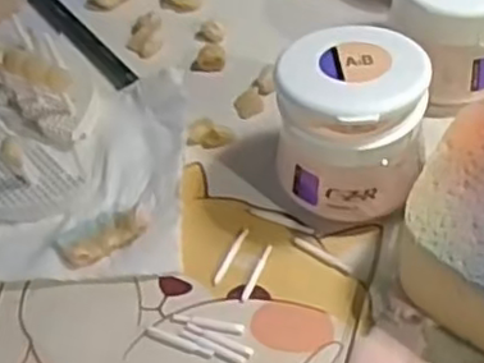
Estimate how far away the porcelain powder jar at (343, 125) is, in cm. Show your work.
Opposite edges: (352, 25), (352, 224)
True size ~ 7.0 cm
Size in pixels = 224 - 25 = 199 px
Focal length ~ 790 px
Depth = focal length * true size / size in pixels = 790 * 7.0 / 199 = 27.8 cm
